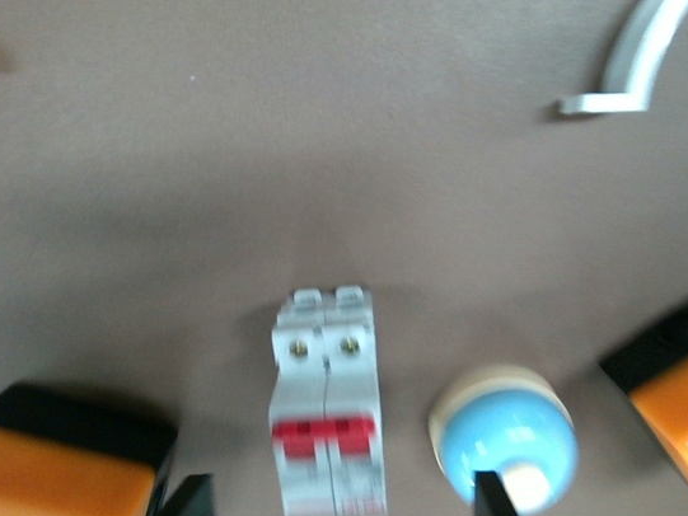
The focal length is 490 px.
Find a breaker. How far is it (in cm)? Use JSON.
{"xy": [326, 400], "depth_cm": 15.9}
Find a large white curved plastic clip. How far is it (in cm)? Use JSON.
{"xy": [650, 28], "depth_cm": 15.9}
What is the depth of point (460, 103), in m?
0.18
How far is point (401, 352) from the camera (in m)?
0.22
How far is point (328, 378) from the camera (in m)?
0.17
